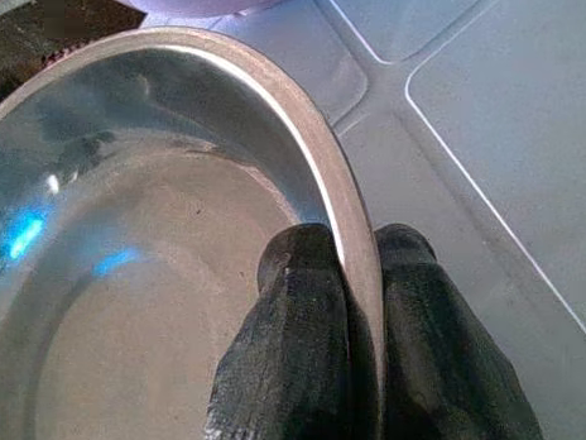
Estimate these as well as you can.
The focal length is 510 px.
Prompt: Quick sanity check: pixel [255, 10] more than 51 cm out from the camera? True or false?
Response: false

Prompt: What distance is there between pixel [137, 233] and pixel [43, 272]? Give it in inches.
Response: It's about 1.5 in.

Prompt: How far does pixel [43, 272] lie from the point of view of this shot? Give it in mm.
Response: Its depth is about 173 mm.

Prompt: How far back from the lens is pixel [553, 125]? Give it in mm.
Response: 119 mm from the camera.

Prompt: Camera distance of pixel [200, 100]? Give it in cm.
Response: It's about 12.6 cm away.

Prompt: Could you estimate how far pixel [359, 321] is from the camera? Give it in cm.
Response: 7.1 cm, roughly.

